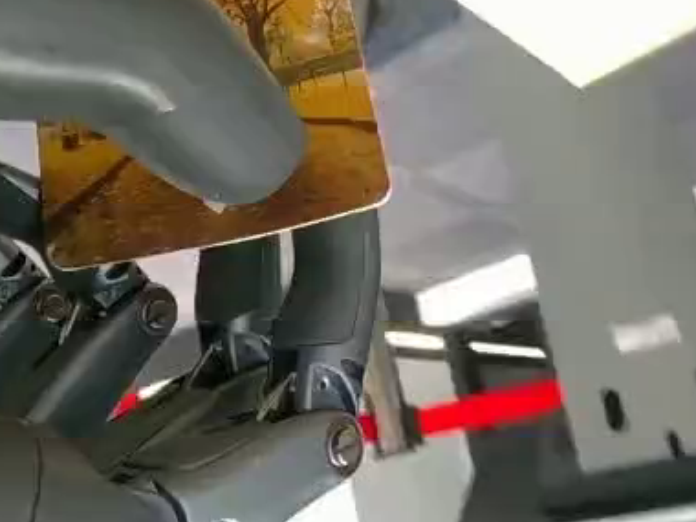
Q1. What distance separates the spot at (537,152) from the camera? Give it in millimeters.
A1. 1073 millimeters

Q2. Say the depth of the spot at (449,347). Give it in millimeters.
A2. 4000 millimeters

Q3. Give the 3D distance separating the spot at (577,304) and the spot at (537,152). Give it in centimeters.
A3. 21.7 centimeters

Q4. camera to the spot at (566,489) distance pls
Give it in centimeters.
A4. 91.2 centimeters

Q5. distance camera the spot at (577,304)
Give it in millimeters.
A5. 986 millimeters

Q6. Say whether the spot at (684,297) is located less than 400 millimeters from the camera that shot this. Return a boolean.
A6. False

